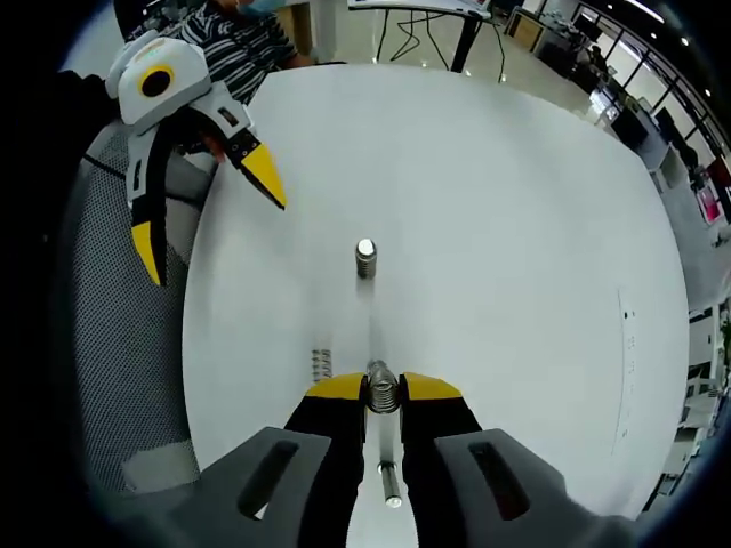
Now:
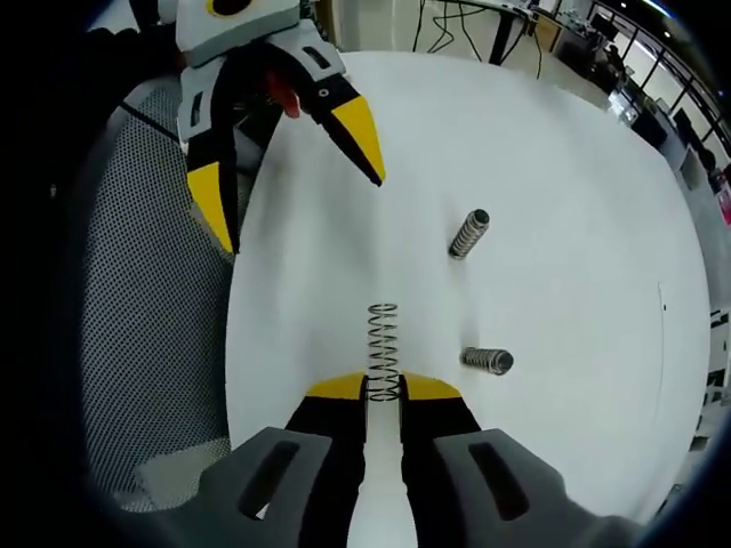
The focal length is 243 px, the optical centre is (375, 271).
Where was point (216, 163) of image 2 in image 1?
[148, 223]
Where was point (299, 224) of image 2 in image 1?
[233, 250]
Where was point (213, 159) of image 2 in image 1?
[146, 219]
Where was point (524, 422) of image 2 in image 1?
hidden
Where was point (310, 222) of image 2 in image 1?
[241, 247]
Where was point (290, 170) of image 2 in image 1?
[229, 198]
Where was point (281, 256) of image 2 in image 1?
[219, 278]
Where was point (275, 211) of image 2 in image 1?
[215, 238]
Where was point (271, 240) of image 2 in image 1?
[211, 264]
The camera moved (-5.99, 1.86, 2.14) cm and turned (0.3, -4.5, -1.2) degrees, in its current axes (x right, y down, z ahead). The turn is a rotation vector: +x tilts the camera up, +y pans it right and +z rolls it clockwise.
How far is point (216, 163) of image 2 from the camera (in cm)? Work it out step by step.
Match in image 1: (148, 223)
Lens distortion: too large to triangulate
Depth by eye: about 9.4 cm
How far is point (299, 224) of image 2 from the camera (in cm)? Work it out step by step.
Match in image 1: (233, 250)
Lens distortion: too large to triangulate
Depth by eye: about 20.8 cm
